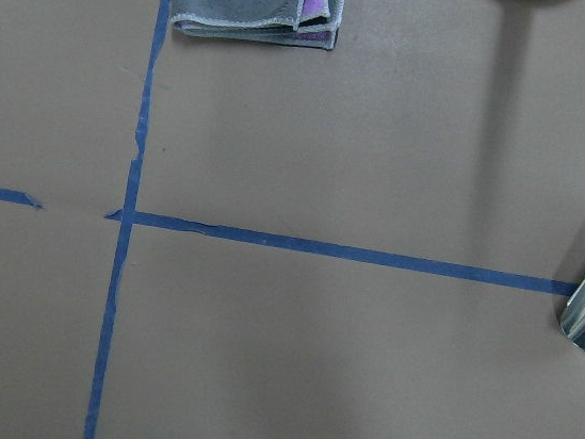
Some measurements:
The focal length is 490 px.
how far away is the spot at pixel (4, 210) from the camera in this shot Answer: Its depth is about 0.406 m.
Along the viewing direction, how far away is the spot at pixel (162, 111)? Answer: Roughly 0.397 m from the viewpoint.
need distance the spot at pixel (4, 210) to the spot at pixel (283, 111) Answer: Straight line: 0.245 m.
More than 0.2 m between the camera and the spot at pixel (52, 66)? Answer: Yep.
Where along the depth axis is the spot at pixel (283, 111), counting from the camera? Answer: Roughly 0.389 m from the viewpoint.
